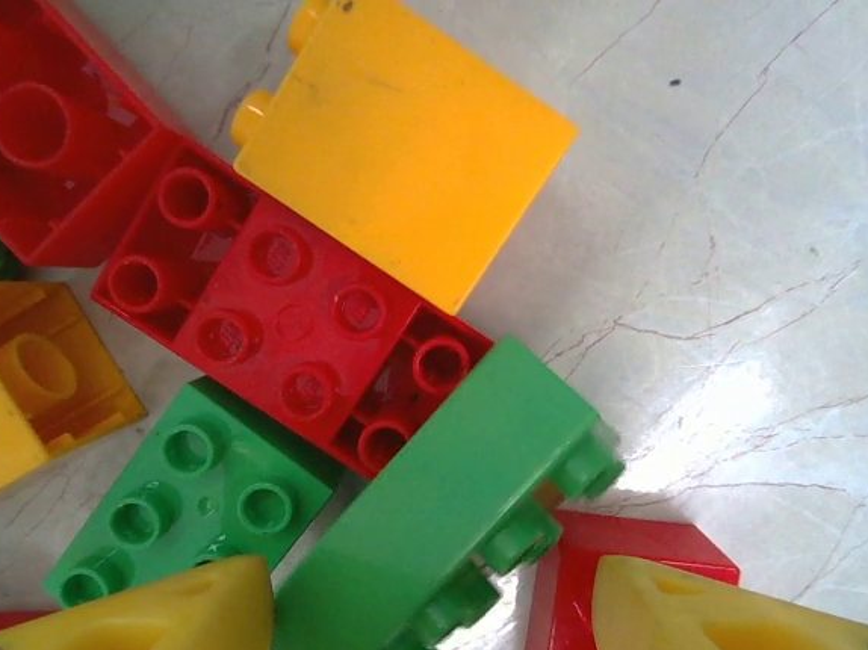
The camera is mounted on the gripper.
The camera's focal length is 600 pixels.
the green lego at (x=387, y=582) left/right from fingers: Left: 7 mm.
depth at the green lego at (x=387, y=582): 88 mm.
